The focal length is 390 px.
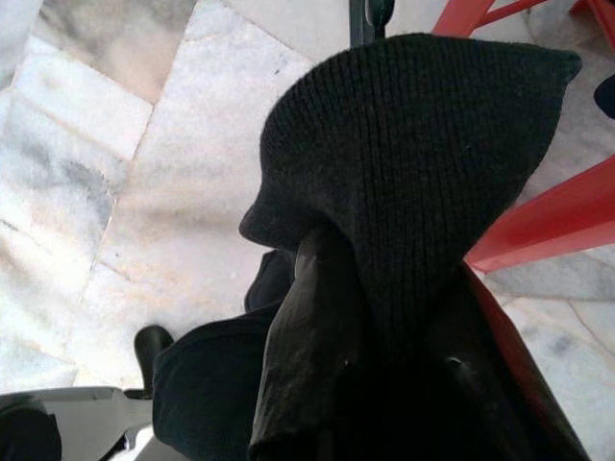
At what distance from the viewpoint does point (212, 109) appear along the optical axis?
0.663 meters

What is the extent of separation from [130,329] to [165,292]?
9.0cm

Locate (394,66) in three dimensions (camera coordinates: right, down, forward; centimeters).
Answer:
(1.3, -2.5, 6.0)

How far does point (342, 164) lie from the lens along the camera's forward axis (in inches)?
2.55

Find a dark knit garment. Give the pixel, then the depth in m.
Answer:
[424, 193], 0.059 m

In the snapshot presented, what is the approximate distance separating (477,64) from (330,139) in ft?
0.083

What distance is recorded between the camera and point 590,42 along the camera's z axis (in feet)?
1.935

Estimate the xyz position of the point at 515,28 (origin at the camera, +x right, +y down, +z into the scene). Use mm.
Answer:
(329, -315, 617)

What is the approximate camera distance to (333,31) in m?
0.643

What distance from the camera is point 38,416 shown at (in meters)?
0.326

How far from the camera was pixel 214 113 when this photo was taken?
66.3 centimetres

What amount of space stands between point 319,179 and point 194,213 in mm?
618

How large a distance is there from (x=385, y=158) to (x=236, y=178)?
0.610 m

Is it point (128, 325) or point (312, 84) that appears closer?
point (312, 84)

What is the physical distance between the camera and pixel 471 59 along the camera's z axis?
0.060 metres

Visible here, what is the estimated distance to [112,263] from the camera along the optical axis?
0.670 meters
